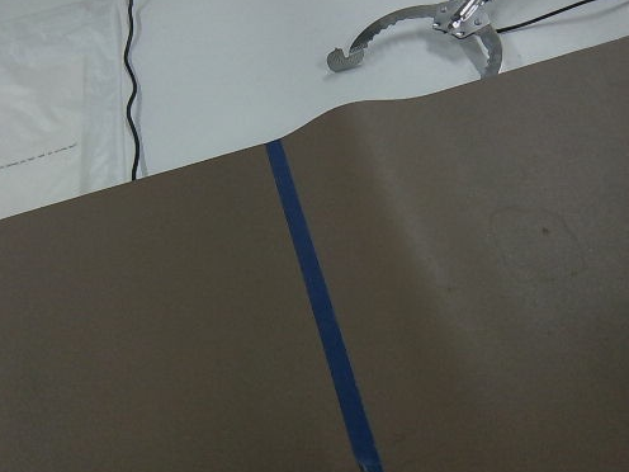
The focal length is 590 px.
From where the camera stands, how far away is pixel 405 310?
0.939 feet

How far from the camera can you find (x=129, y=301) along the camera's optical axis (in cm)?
31.6

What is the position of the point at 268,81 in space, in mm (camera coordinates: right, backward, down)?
(-43, -557, -144)

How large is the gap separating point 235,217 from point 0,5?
537 mm

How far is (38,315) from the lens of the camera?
1.049 ft

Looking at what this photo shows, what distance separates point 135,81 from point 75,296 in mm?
321

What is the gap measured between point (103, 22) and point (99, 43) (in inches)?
1.41

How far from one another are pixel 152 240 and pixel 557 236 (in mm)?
218

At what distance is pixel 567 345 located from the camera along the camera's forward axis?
26.3 cm

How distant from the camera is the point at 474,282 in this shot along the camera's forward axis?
28.9 cm

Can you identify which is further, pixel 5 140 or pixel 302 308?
pixel 5 140

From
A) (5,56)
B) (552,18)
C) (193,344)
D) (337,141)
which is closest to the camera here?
(193,344)

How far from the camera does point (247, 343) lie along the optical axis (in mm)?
291

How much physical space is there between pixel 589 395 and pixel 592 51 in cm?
22.5

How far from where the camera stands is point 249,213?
0.336 m

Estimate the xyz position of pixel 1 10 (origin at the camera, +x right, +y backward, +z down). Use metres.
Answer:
(-0.353, -0.684, -0.254)

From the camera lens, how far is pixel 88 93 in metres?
0.583

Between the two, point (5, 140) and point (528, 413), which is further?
point (5, 140)

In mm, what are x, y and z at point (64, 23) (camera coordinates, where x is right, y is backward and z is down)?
(-270, -653, -230)

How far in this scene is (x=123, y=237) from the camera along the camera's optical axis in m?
0.340

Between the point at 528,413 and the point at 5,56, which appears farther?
the point at 5,56

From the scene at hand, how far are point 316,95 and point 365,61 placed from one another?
0.197 ft

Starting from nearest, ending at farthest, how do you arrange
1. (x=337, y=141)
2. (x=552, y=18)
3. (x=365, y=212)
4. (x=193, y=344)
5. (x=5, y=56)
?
(x=193, y=344) < (x=365, y=212) < (x=337, y=141) < (x=552, y=18) < (x=5, y=56)
